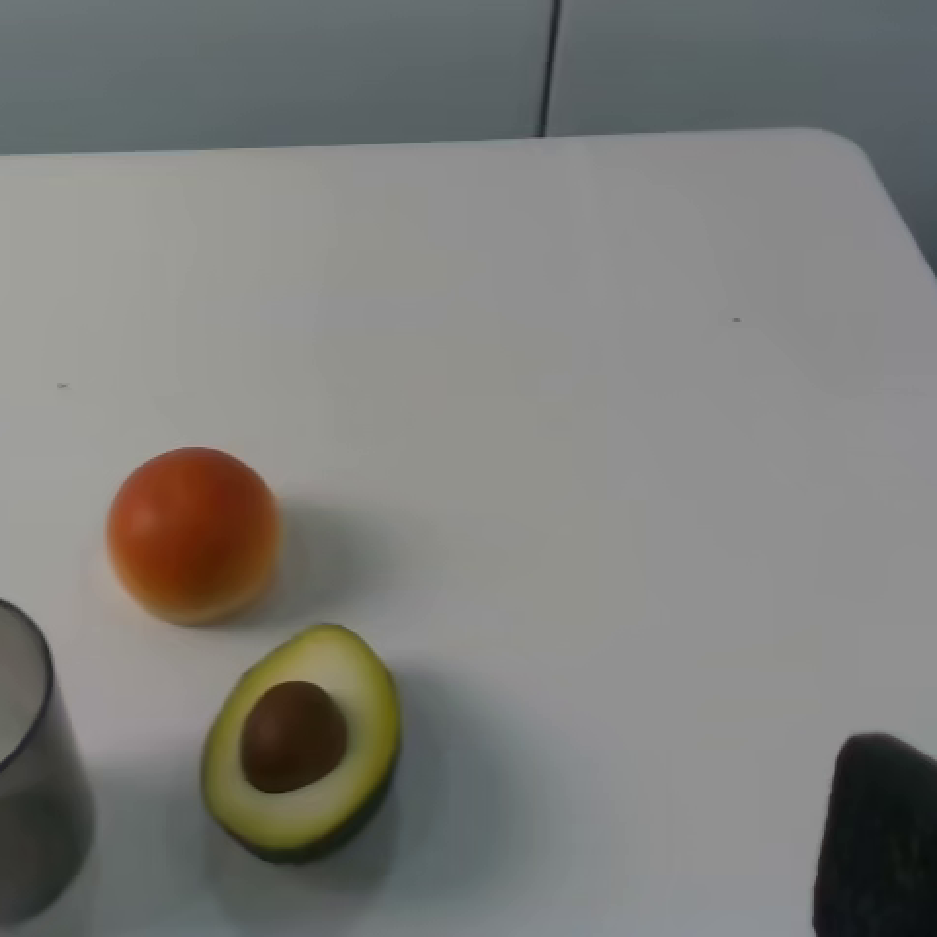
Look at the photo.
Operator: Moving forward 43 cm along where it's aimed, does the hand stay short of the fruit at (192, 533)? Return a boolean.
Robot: False
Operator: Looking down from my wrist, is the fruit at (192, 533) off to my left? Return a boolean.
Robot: True
